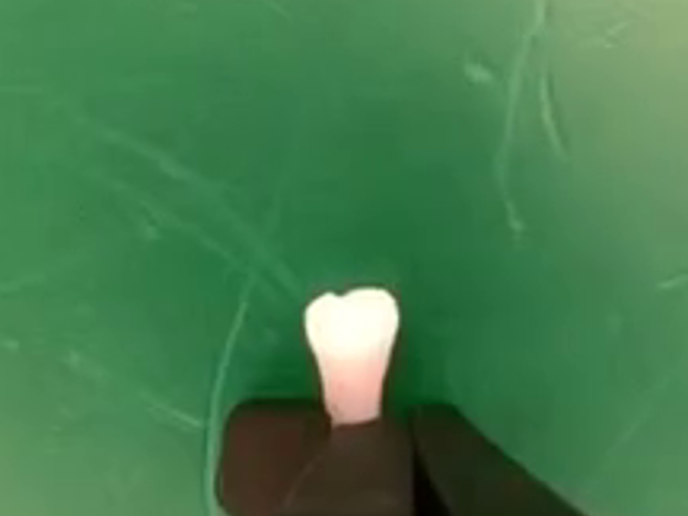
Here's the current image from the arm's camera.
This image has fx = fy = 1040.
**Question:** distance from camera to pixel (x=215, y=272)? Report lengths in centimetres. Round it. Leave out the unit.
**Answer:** 11

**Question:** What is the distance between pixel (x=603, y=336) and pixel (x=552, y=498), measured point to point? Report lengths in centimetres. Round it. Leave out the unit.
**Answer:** 3

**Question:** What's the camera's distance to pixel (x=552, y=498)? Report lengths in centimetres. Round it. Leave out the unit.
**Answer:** 8

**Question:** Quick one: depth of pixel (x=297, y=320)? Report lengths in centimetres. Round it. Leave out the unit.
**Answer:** 11

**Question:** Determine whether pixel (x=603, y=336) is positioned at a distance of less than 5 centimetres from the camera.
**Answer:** No

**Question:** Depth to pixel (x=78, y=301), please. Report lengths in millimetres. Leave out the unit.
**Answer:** 108

